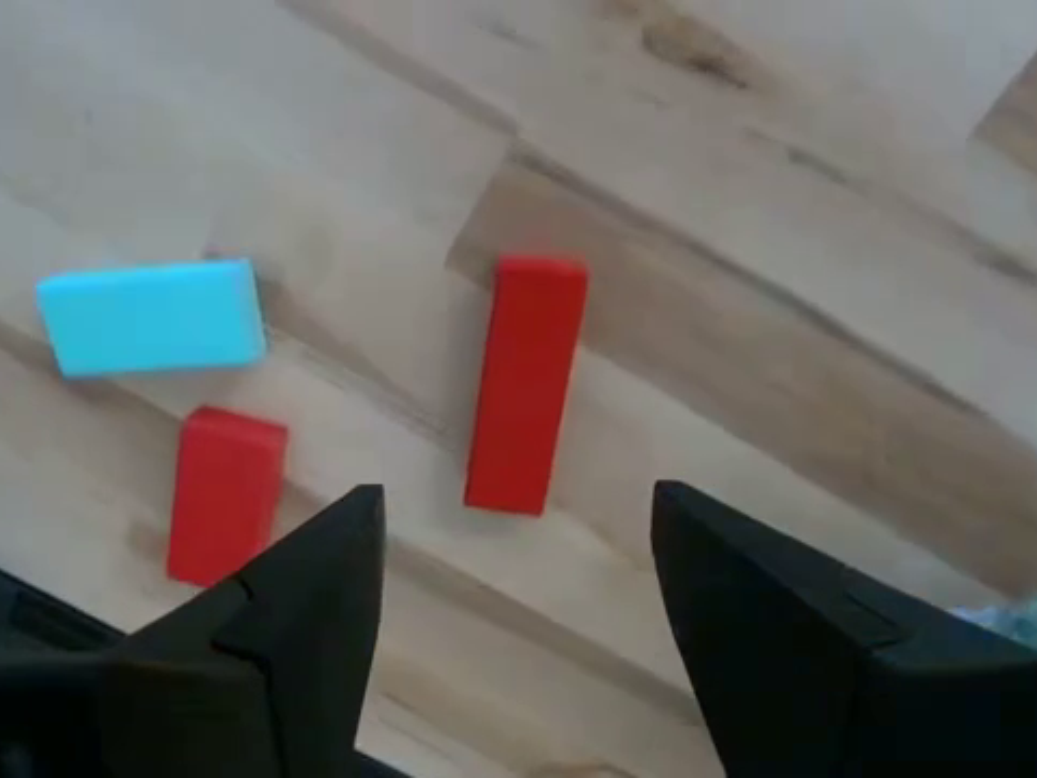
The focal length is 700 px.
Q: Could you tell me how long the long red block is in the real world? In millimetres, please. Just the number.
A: 79
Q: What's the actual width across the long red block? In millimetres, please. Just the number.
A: 25
